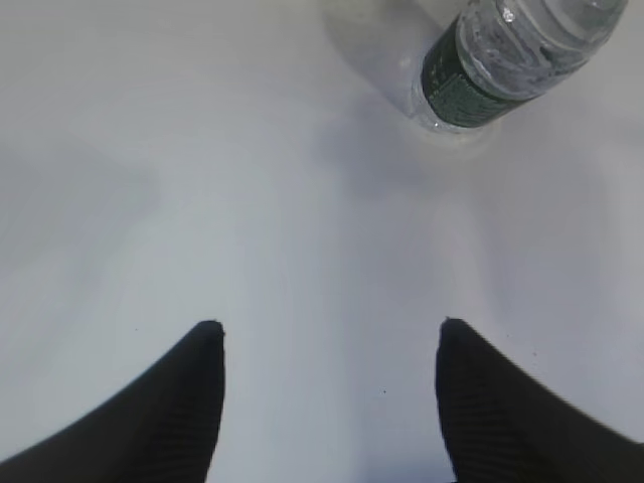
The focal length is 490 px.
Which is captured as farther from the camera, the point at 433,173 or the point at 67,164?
the point at 433,173

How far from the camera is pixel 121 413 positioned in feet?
0.26

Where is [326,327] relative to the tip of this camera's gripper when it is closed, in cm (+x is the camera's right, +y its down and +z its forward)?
(0.0, 3.0, 17.7)

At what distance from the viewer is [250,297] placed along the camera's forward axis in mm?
293

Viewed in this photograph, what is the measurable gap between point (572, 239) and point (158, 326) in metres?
0.26

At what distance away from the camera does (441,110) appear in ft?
0.90

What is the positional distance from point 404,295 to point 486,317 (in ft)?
0.18

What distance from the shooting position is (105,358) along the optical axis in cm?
28.1

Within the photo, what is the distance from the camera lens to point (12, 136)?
0.919 feet

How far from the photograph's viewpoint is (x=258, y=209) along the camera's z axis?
296 millimetres

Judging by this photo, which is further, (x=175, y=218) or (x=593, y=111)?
(x=593, y=111)

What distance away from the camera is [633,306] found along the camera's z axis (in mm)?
324

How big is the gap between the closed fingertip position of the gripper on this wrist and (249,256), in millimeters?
180

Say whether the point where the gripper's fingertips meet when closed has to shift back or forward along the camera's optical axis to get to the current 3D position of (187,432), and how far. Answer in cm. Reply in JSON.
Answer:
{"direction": "back", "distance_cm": 2.9}

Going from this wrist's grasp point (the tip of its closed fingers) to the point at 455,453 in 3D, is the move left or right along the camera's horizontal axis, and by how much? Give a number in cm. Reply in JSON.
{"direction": "right", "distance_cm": 2.6}

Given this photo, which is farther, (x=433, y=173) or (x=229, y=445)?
(x=433, y=173)

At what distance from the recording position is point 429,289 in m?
0.31

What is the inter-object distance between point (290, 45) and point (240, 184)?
0.296 ft

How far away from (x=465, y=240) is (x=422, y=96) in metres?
0.09

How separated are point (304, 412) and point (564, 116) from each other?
24.8cm

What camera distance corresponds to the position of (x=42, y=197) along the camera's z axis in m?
0.28

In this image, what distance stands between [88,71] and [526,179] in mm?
273

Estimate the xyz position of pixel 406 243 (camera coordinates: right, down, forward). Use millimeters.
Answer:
(52, 11, 306)

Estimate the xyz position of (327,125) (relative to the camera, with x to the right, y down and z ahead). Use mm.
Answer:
(3, -61, 303)

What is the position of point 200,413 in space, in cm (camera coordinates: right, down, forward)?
(-2.4, 3.7, 9.9)
